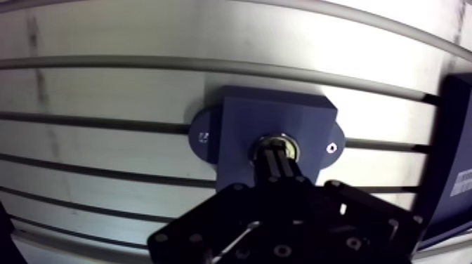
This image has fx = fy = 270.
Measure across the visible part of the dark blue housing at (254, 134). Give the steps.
True size ≈ 11.1 cm
Endpoints: (189, 141), (338, 126)
Size in the image = √((338 − 189)² + (141 − 126)²) = 150 px
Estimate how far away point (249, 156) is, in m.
0.179
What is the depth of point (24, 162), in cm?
21.9
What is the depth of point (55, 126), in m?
0.197
